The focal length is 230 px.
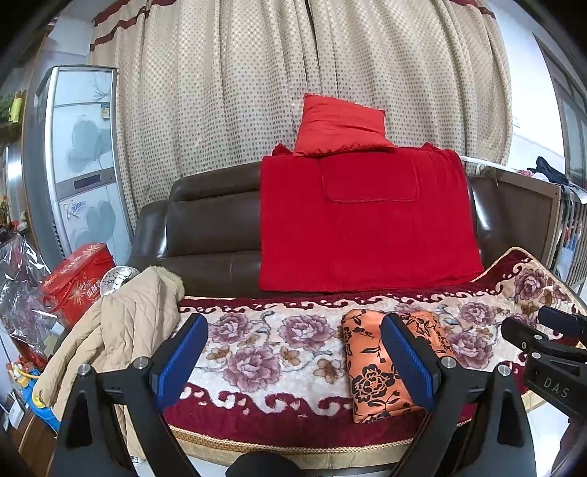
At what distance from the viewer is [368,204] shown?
739 millimetres

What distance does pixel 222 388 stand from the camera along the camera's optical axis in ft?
1.267

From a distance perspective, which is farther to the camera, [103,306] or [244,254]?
[244,254]

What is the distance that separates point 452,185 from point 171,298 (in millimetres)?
1103

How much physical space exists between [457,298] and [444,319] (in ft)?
0.432

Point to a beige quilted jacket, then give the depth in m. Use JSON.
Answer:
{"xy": [121, 330], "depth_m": 0.393}

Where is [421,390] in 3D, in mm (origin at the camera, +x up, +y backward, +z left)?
(-52, -62, -48)

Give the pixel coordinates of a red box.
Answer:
(75,279)

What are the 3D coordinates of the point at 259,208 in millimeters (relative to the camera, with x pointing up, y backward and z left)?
(155, -794, 120)

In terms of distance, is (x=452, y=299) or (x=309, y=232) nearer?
(x=452, y=299)

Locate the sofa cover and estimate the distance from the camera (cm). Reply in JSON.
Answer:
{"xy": [264, 341], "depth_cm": 50.1}

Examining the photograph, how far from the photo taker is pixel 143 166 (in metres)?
0.955

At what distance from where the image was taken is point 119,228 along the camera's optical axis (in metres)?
0.972

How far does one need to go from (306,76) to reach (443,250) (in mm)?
959

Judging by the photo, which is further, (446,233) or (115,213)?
(115,213)

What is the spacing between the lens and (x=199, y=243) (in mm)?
839

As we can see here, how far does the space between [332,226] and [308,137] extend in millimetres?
375

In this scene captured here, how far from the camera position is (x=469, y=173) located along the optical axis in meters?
0.873

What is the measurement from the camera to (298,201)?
2.558ft

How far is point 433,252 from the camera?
0.672 m
